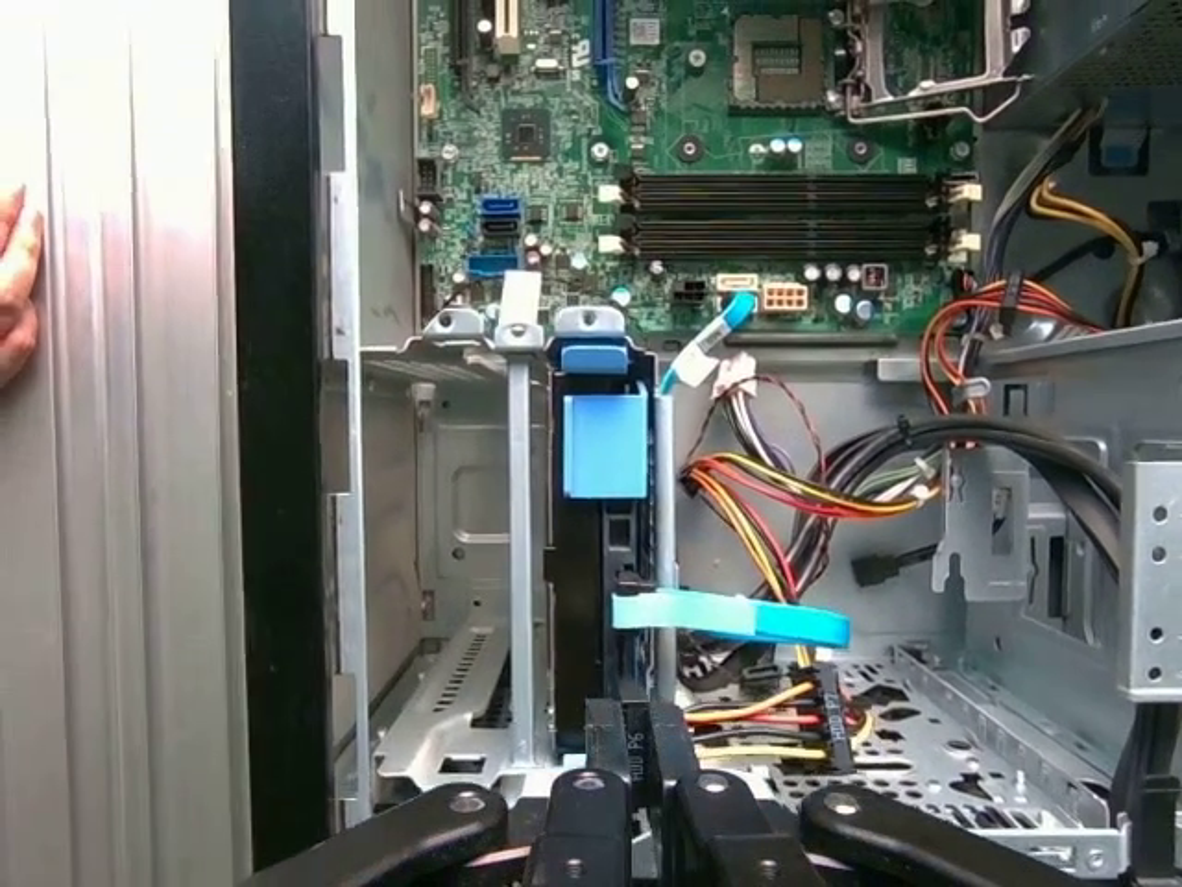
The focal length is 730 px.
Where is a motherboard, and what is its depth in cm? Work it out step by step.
Pixel: (658, 156)
Edge pixels: (418, 168), (972, 168)
Size in the image = 972 - 418 = 554 px
Real size ≈ 24.0 cm
Depth = focal length · real size / size in the image = 730 · 24.0 / 554 = 31.6 cm
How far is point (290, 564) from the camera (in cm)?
16.9
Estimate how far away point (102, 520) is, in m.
0.346
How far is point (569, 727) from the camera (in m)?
0.190
